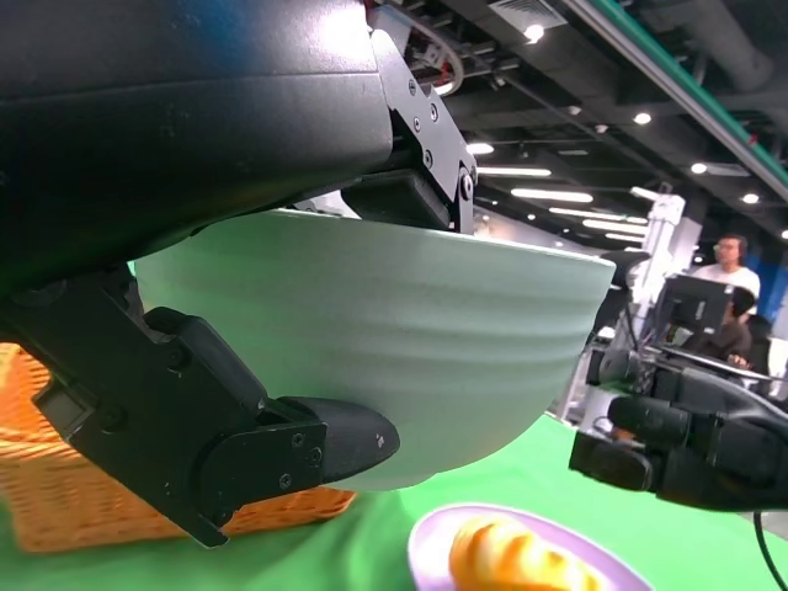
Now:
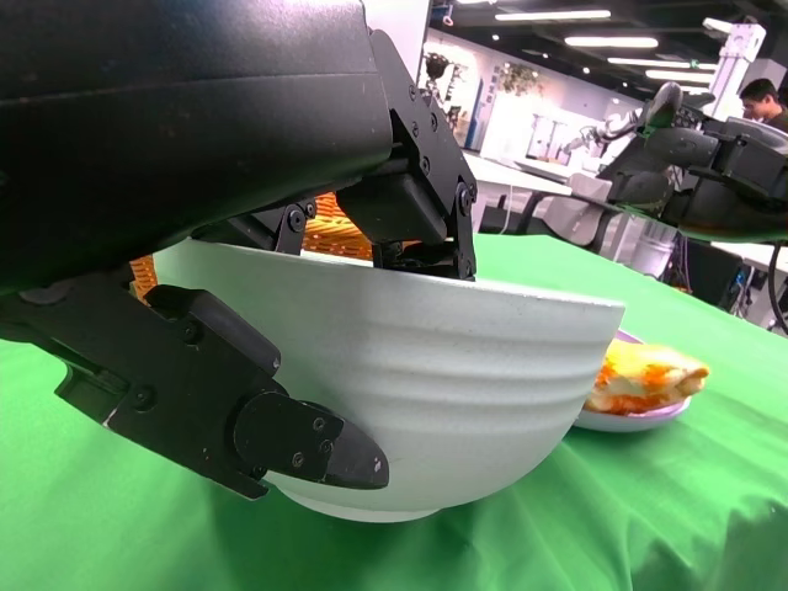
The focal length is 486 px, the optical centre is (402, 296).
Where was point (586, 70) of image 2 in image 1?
[532, 217]
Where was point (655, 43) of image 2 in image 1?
[590, 199]
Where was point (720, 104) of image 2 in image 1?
[654, 259]
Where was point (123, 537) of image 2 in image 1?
out of view
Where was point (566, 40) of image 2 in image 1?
[512, 191]
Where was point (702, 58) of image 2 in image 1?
[631, 212]
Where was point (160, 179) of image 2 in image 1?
on the gripper
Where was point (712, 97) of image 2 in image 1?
[647, 255]
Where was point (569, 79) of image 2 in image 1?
[517, 223]
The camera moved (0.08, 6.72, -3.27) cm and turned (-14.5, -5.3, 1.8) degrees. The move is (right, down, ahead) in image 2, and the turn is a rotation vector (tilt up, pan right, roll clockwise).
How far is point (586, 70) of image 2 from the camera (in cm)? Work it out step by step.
Same point in image 1: (532, 217)
Lens distortion: small
Without the rotation = (532, 217) rotated by (14.5, 5.3, -1.8) degrees = (590, 72)
Shift in x = 590 - 586 = 4 px, too small to triangulate
Depth by eye ≈ 529.0 cm
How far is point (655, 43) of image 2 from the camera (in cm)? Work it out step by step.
Same point in image 1: (590, 199)
Lens distortion: small
Without the rotation = (590, 199) rotated by (14.5, 5.3, -1.8) degrees = (659, 46)
Shift in x = 659 - 655 = 4 px, too small to triangulate
Depth by eye ≈ 509.7 cm
